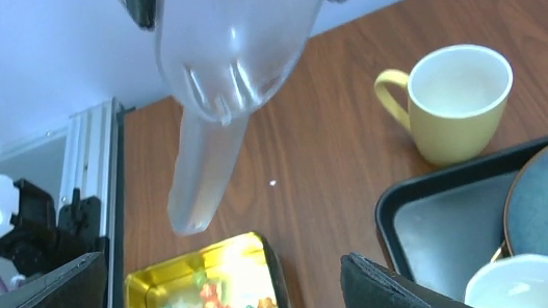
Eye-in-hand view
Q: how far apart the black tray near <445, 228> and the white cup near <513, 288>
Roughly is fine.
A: 141 millimetres
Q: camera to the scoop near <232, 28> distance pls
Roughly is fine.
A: 129 millimetres
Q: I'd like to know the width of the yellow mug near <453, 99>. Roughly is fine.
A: 112 millimetres
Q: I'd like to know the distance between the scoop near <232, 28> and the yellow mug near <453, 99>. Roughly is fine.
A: 349 millimetres
